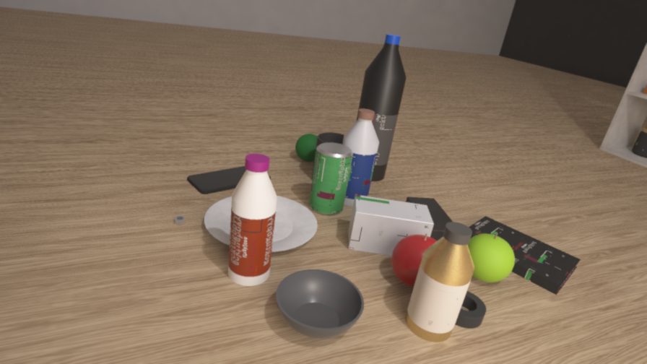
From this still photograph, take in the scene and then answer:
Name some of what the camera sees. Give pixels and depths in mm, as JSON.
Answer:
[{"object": "bowl", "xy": [319, 302], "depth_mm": 539}, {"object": "bottle", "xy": [441, 284], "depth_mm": 476}, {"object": "phone", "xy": [217, 180], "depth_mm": 812}, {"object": "box", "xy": [385, 224], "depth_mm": 645}]

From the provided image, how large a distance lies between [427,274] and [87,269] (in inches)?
17.20

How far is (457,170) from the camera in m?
1.07

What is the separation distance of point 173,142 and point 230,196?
32.3 centimetres

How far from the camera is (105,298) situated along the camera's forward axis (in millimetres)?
500

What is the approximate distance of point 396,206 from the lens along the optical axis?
677 mm

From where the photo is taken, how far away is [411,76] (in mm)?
2348

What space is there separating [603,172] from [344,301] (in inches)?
42.67

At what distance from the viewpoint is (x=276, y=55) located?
2362mm

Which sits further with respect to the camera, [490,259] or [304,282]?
[490,259]

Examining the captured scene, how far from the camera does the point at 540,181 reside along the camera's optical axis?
108.1cm

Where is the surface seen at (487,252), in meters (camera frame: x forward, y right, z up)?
(0.607, 0.242, -0.104)

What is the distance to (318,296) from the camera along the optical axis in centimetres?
54.3

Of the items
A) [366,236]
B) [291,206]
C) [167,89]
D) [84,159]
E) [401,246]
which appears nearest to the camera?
[401,246]

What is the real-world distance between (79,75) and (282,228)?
1133 millimetres

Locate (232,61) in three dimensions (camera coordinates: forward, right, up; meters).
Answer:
(2.014, -0.448, 0.589)

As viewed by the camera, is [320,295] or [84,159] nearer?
[320,295]

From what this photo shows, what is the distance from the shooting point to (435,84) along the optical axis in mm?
2237
